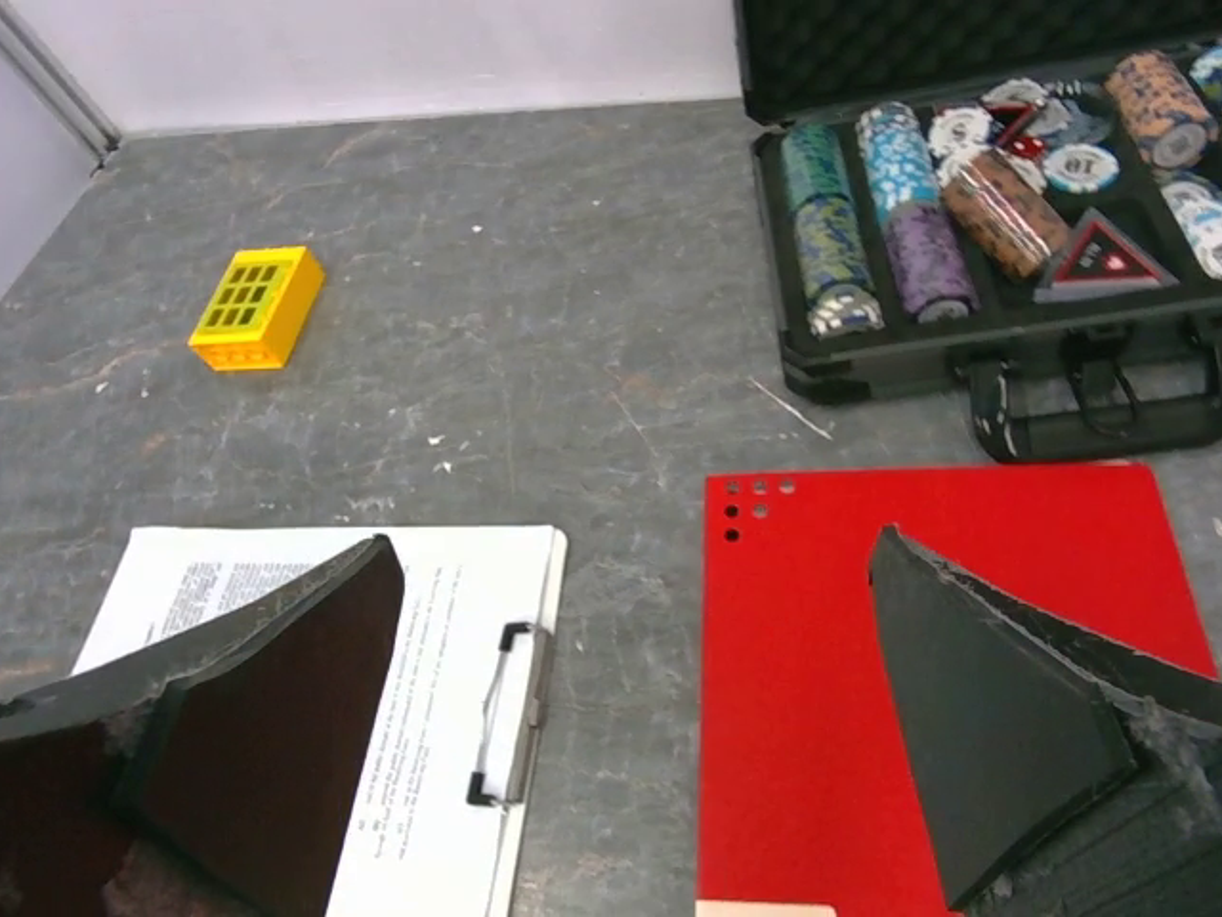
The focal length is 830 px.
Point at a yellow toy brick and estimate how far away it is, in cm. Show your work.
Pixel: (251, 323)
Endpoints: (227, 370), (291, 248)
Apparent span = √((291 - 227)² + (370 - 248)²) = 138 px
Actual span ≈ 10.6 cm
Depth = focal length × actual span / apparent span = 830 × 10.6 / 138 = 63.8 cm
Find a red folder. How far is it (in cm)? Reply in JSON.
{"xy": [812, 839], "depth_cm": 35.5}
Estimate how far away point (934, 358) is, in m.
0.448
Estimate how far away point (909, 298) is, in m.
0.450
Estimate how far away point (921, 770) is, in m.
0.124
